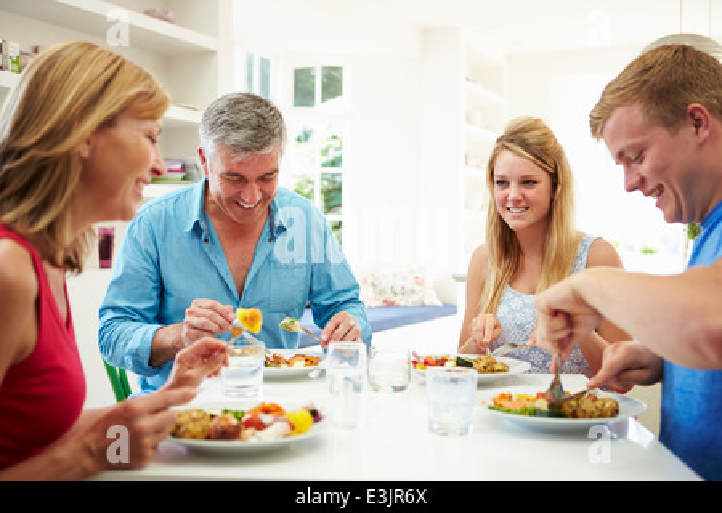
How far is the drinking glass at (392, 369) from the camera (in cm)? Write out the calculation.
Endpoints: (390, 346), (390, 392)
Physical size ≈ 9.7 cm
Size in pixels = 392 - 346 = 46 px
Focal length ≈ 730 px
Distance = focal length × physical size / size in pixels = 730 × 9.7 / 46 = 153.9 cm
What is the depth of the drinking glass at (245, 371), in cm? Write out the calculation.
Endpoints: (244, 335), (244, 399)
Physical size ≈ 12.8 cm
Size in pixels = 399 - 335 = 64 px
Distance = focal length × physical size / size in pixels = 730 × 12.8 / 64 = 146.0 cm
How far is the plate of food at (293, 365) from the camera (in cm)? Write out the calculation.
Endpoints: (264, 365), (322, 365)
Physical size ≈ 14.0 cm
Size in pixels = 322 - 264 = 58 px
Distance = focal length × physical size / size in pixels = 730 × 14.0 / 58 = 176.2 cm
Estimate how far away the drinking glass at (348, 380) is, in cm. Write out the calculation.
Endpoints: (346, 341), (346, 428)
Physical size ≈ 15.1 cm
Size in pixels = 428 - 341 = 87 px
Distance = focal length × physical size / size in pixels = 730 × 15.1 / 87 = 126.7 cm
